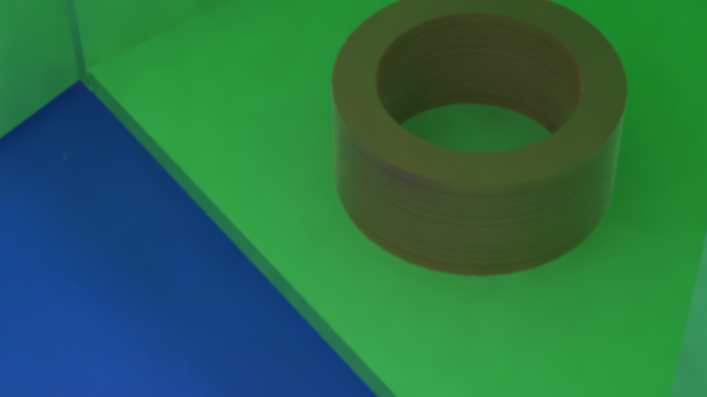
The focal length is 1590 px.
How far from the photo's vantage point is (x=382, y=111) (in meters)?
0.577

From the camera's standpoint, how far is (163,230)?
2.033 feet

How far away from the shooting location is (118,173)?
0.641 meters

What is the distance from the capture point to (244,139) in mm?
637

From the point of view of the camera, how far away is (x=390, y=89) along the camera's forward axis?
0.620m

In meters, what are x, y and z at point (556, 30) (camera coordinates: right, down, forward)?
(0.077, -0.064, 0.607)

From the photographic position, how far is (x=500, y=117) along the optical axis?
64.4cm

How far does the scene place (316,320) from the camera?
0.580 metres

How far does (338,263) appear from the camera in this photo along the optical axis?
0.591 metres

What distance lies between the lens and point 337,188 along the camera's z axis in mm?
614
